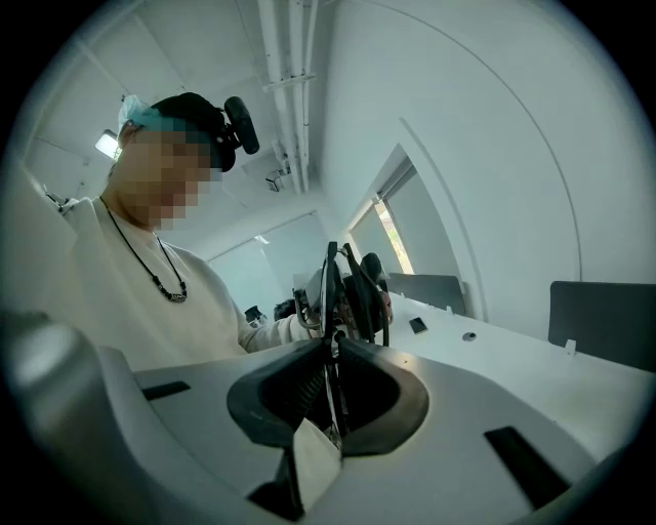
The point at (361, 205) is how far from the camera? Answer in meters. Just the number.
1.635
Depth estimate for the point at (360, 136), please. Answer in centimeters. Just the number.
99.6
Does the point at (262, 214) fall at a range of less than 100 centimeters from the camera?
nope
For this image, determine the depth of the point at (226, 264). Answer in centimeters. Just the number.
244.8
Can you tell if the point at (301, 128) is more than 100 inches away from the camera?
nope
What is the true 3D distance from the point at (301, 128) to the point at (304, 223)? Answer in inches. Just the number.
59.6
